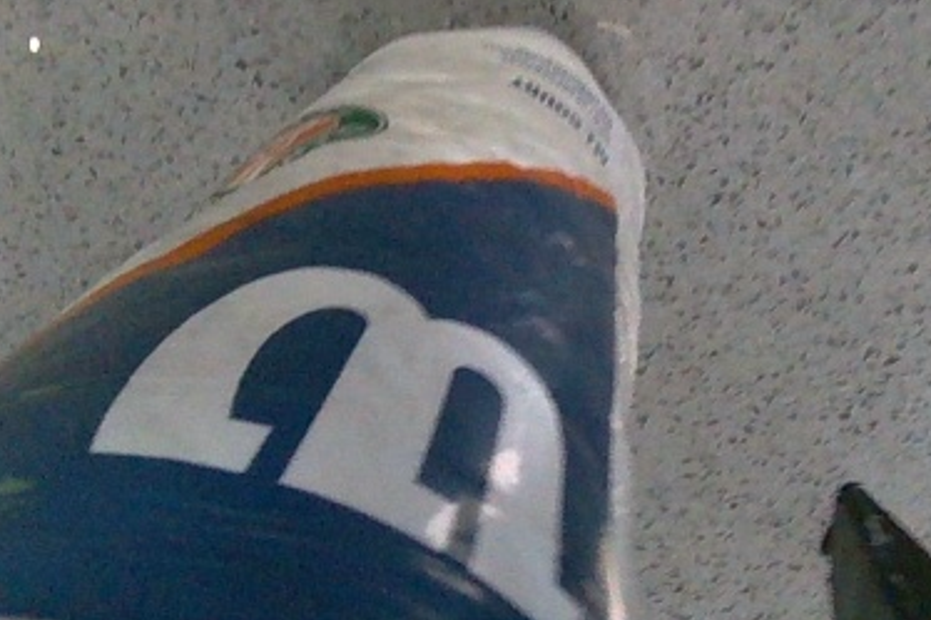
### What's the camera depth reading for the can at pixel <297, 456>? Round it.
about 7 centimetres

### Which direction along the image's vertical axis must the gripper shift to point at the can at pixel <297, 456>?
up

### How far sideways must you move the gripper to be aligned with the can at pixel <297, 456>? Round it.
3 centimetres to the left

